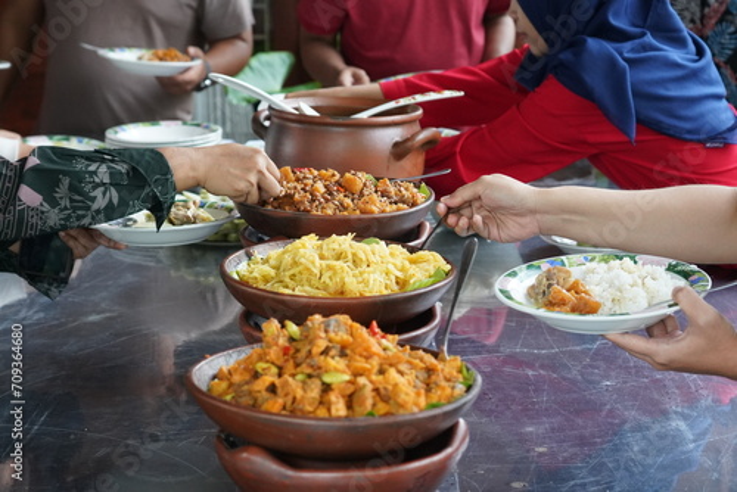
From the viewpoint of this photo, the brown clay bowl at x=317, y=427 is one hundred fourteen centimetres away.
The potato curry dish at x=338, y=371 and the stacked clay bowl at x=329, y=305 sit about twenty-one centimetres from each other.
From the look of it, the stacked clay bowl at x=329, y=305 is one hundred thirty-eight centimetres from the camera.
Between the potato curry dish at x=338, y=371 and the white ceramic plate at x=591, y=321, the one closer to the camera is the potato curry dish.
